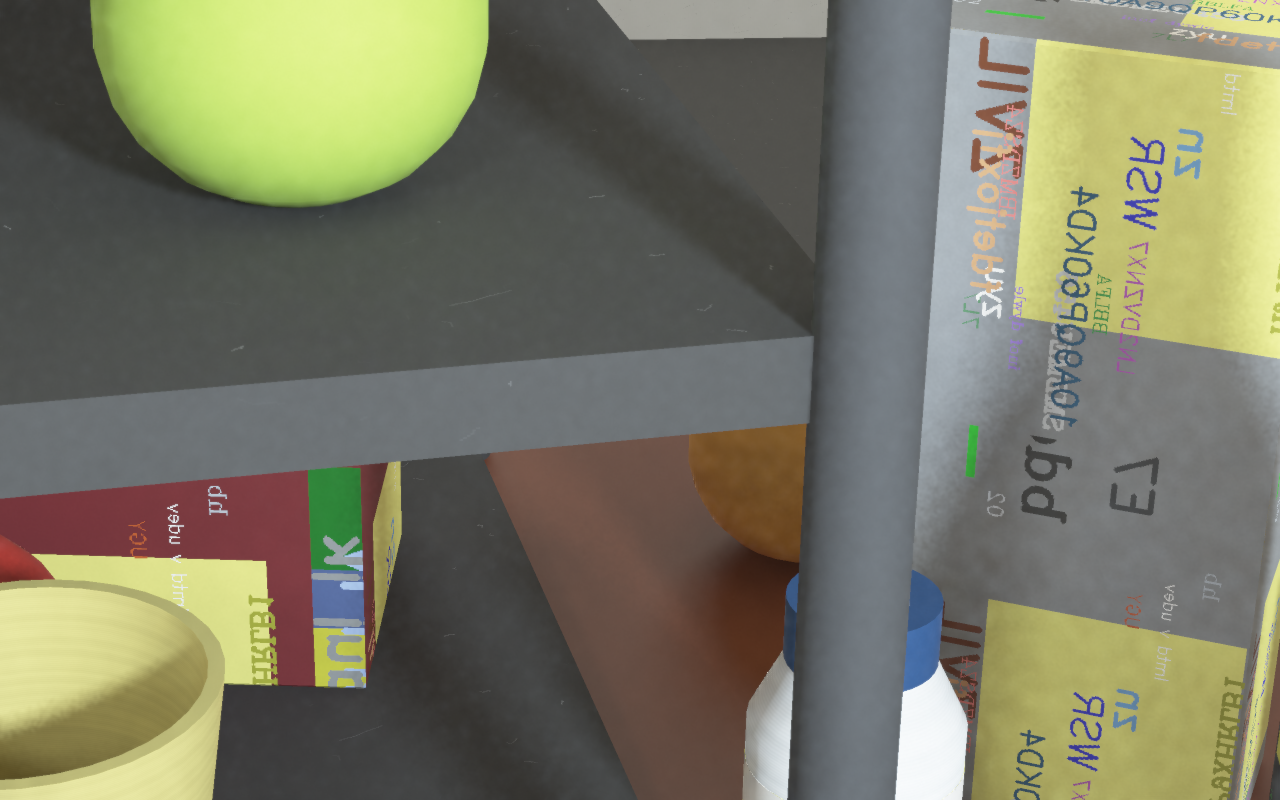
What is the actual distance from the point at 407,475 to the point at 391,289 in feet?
1.022

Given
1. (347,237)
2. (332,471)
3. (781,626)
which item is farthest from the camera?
(781,626)

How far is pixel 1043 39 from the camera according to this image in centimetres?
50.3

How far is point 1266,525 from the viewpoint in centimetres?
52.5

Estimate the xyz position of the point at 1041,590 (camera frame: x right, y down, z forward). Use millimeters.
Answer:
(82, 39, 548)

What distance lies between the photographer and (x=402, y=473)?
71.8cm

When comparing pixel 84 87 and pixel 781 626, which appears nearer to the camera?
pixel 84 87

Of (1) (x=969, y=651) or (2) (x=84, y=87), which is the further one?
(1) (x=969, y=651)

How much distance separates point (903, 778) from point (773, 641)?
16.7cm

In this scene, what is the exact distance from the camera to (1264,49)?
500 millimetres

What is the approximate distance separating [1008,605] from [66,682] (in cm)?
19.1

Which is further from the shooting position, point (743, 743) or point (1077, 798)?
point (743, 743)

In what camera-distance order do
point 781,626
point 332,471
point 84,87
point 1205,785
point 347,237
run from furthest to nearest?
point 781,626 > point 332,471 > point 1205,785 > point 84,87 > point 347,237

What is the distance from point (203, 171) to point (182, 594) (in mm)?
206

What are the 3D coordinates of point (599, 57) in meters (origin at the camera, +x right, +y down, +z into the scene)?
(-0.008, -0.066, 0.515)

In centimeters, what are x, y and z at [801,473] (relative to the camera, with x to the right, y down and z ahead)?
(4.1, 1.8, 67.2)

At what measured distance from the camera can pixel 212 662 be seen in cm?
47.1

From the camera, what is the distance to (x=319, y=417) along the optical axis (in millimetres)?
381

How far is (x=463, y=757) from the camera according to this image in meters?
0.592

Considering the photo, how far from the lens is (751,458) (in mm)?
676

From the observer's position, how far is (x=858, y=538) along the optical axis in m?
0.402

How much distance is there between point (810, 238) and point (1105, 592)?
289.1 cm

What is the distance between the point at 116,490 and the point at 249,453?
0.737ft
